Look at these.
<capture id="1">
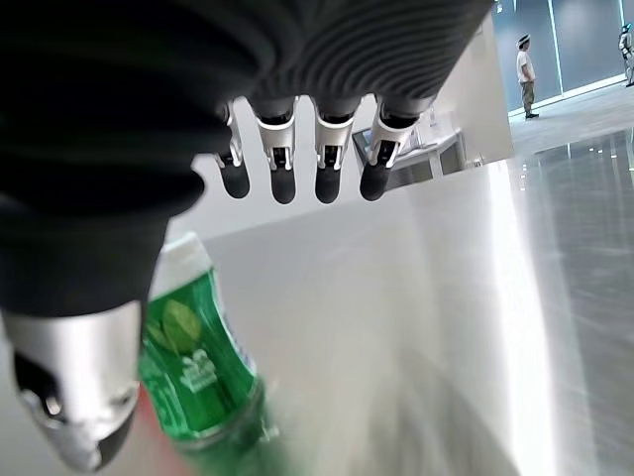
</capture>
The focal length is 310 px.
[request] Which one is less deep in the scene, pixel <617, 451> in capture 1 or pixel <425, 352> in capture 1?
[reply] Pixel <617, 451> in capture 1.
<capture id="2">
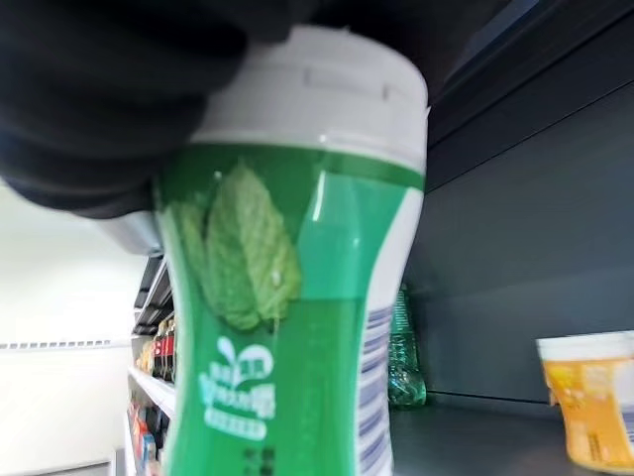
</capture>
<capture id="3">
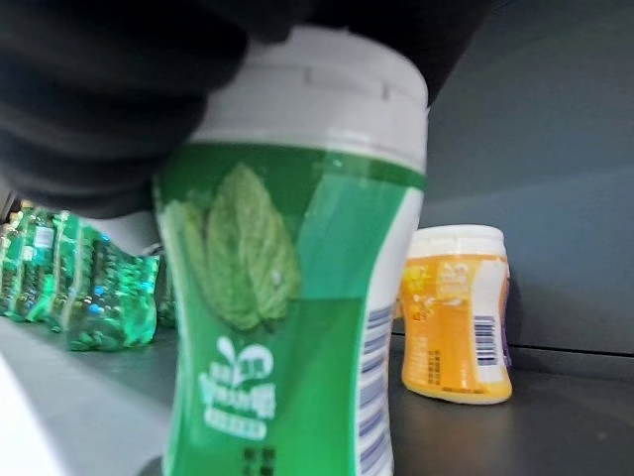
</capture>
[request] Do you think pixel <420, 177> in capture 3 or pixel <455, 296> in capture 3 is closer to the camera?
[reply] Pixel <420, 177> in capture 3.
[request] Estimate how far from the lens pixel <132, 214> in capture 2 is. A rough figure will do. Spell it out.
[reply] Seventy-nine millimetres.
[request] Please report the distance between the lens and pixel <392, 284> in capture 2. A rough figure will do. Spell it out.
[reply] Seventy-three millimetres.
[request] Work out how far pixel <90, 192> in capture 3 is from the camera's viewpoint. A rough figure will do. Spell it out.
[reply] Sixty-two millimetres.
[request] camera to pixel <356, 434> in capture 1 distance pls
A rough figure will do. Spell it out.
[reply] One hundred twenty-seven millimetres.
